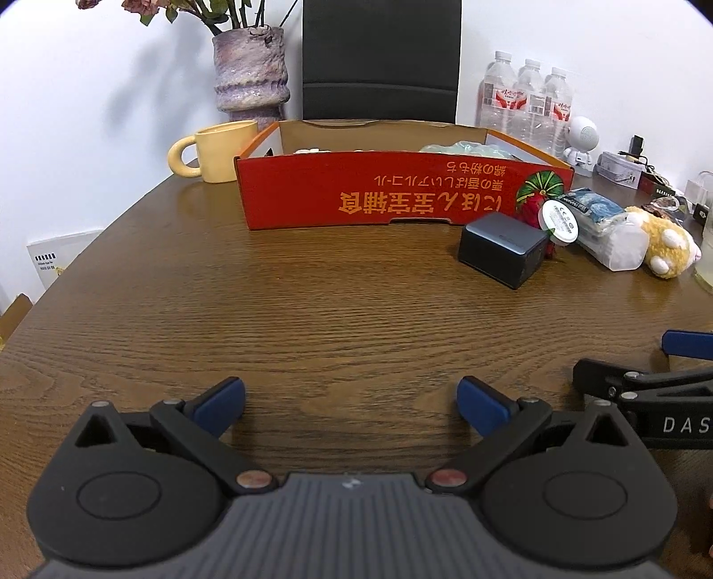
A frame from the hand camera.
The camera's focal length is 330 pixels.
In this image, the depth of the spot at pixel (352, 257) is roughly 255 mm.
The estimated depth of the spot at pixel (355, 289) from the camera is 224 mm.
In the comparison between the spot at pixel (413, 320) and the spot at pixel (499, 106), the closer to the camera is the spot at pixel (413, 320).
